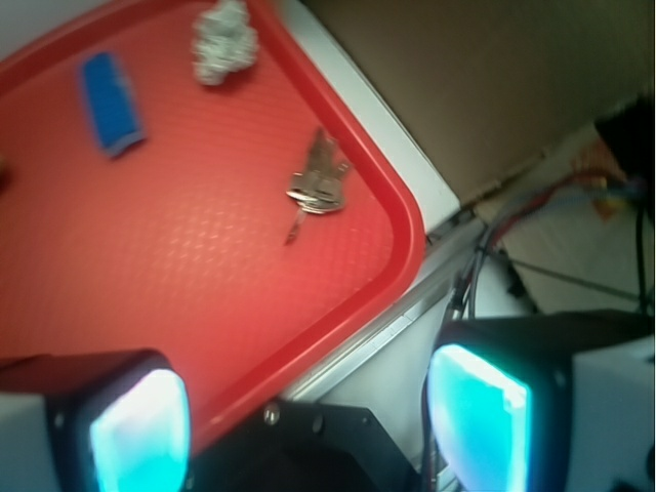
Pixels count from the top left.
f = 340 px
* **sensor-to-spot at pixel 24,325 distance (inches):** 7.8
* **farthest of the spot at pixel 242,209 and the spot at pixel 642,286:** spot at pixel 642,286
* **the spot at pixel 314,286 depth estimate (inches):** 9.1
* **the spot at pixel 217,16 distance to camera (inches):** 8.5
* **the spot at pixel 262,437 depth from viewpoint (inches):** 7.5
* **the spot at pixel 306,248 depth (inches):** 9.3
